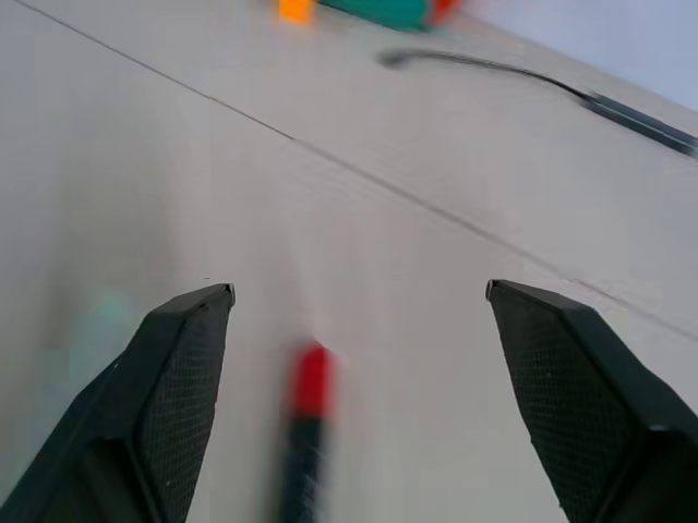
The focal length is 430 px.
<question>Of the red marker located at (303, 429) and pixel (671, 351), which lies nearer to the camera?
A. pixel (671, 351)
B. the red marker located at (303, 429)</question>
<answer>B</answer>
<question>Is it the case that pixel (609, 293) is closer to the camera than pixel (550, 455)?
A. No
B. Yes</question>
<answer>A</answer>
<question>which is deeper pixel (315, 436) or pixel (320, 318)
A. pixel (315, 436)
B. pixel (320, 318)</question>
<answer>B</answer>
